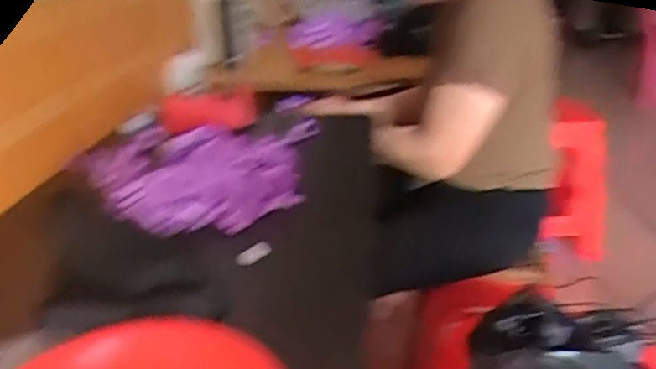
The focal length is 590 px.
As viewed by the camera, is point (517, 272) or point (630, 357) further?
point (517, 272)

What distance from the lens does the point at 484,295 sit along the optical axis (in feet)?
3.860

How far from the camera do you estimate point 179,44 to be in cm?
156.8

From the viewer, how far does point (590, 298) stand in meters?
1.056

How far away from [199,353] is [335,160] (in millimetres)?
809

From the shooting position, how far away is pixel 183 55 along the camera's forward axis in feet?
5.281

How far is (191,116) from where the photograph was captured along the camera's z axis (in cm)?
104.2

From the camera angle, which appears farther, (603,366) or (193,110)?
(193,110)

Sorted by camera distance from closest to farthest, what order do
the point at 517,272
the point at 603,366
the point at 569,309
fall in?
1. the point at 603,366
2. the point at 569,309
3. the point at 517,272

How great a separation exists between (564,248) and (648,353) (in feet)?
3.724

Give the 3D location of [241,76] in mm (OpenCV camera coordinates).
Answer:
(-219, -272, 1499)

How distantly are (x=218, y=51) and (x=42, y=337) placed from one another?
46.17 inches

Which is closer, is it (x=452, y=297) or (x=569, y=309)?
(x=569, y=309)

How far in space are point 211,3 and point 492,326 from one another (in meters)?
1.048

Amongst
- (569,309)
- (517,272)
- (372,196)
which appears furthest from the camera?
(372,196)

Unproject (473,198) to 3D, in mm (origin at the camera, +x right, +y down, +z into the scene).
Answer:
(281, 27, 1149)

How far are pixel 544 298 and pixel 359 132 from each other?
0.448m

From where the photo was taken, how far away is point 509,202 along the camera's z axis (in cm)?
114.8

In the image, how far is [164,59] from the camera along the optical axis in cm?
157.4

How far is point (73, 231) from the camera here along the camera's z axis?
2.197 feet

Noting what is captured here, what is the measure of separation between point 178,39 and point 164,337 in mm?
1238

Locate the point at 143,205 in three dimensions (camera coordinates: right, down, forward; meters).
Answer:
(-0.224, 0.026, 0.720)

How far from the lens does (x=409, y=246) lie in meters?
1.289
